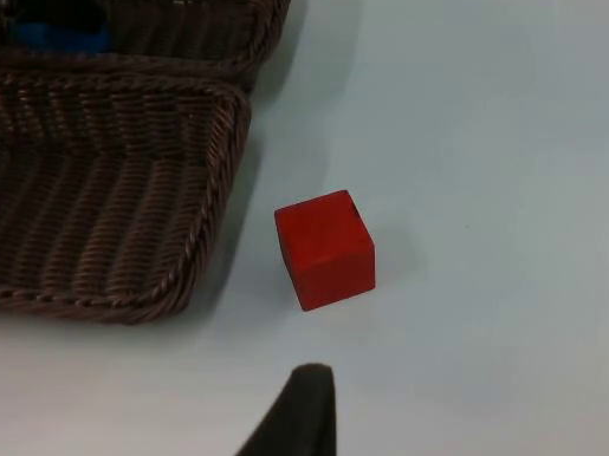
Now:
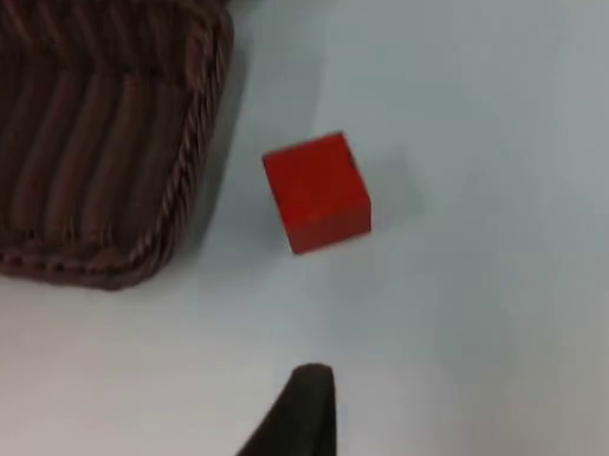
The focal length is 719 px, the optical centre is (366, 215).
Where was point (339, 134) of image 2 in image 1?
[345, 191]
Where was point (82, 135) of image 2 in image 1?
[110, 208]
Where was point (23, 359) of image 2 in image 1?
[39, 408]
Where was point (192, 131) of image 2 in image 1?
[213, 189]
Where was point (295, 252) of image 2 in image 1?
[303, 309]
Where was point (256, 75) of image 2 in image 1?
[269, 159]
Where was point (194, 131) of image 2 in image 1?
[215, 188]
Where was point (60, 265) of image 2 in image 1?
[87, 302]
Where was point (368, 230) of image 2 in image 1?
[372, 287]
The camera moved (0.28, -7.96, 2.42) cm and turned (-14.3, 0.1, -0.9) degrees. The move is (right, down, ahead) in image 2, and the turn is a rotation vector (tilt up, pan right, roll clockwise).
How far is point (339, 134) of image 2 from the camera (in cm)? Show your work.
In image 1: (345, 191)
Lens distortion: small
Corrected for the turn = (345, 191) rotated by (14.3, -0.1, 0.9) degrees = (345, 6)
Parallax in y = 6 - 134 = -128 px
Pixels from centre = 6 - 215 = -209 px
Depth = (focal length * move down - pixels from centre * move ahead) / parallax = (719 * (-7.96) - (-209) * 2.42) / (-128) = (-5723.24 - (-505.78)) / (-128) = -5217.46 / (-128) = 40.8 cm
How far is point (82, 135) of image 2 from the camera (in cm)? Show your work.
In image 1: (110, 208)
Lens distortion: small
Corrected for the turn = (110, 208) rotated by (14.3, -0.1, 0.9) degrees = (101, 20)
Parallax in y = 20 - 135 = -115 px
Pixels from centre = 20 - 215 = -195 px
Depth = (focal length * move down - pixels from centre * move ahead) / parallax = (719 * (-7.96) - (-195) * 2.42) / (-115) = (-5723.24 - (-471.9)) / (-115) = -5251.34 / (-115) = 45.7 cm
